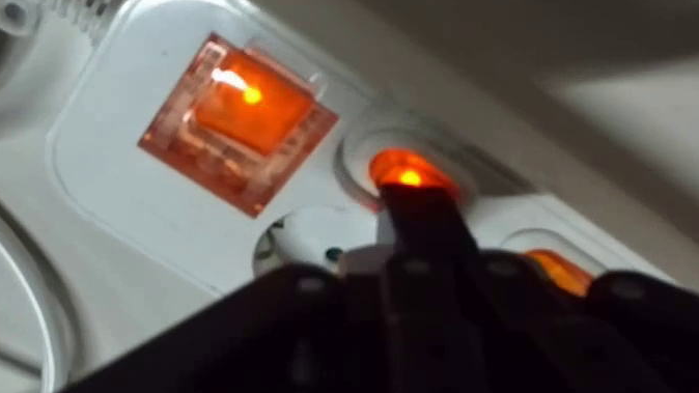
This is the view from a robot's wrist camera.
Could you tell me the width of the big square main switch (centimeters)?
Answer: 3.2
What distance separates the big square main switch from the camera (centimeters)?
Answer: 16.4
